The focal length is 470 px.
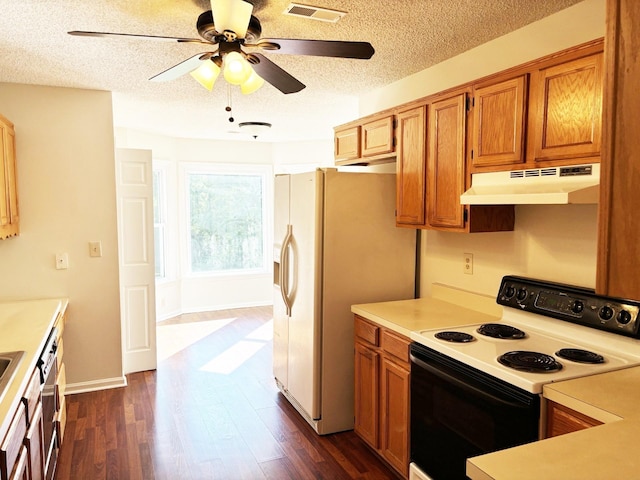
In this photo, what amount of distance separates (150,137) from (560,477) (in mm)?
5787

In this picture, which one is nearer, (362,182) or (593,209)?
(593,209)

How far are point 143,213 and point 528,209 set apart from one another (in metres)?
3.11

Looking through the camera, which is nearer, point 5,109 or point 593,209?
point 593,209

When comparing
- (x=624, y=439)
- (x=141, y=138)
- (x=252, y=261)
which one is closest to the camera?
(x=624, y=439)

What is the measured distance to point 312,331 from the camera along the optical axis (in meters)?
3.01

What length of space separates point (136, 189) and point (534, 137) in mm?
3222

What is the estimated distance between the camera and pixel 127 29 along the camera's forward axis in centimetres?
236

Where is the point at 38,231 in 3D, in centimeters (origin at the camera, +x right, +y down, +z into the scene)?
(-213, -6, 352)

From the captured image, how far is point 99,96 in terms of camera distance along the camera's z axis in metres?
3.61

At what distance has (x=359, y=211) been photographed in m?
3.06

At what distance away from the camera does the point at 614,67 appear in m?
0.92

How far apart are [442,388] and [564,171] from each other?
1.07m

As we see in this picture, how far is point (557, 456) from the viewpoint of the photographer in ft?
3.66

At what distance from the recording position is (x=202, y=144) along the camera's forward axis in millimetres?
6391

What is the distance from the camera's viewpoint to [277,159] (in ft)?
22.1

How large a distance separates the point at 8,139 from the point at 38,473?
7.59 feet

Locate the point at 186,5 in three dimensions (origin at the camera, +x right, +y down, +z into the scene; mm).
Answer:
(-592, -1039, 2062)

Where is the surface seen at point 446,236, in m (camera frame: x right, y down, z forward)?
(0.83, -0.02, 3.07)

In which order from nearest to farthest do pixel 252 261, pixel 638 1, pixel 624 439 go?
pixel 638 1
pixel 624 439
pixel 252 261

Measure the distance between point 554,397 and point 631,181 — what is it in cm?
96

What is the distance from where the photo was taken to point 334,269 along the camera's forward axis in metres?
3.01

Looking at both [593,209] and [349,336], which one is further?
[349,336]
